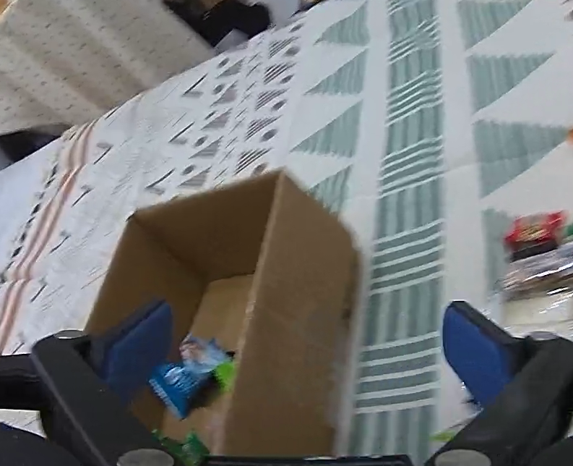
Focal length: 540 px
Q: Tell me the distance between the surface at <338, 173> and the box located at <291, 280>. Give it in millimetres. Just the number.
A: 175
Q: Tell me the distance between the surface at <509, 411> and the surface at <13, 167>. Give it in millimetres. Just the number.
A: 1162
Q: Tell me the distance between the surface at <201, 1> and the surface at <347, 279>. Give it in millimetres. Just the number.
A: 1976
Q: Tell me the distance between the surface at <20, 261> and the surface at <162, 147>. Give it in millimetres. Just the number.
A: 296
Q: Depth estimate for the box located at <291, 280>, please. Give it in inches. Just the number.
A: 11.6
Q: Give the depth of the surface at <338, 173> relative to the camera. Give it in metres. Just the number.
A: 0.447
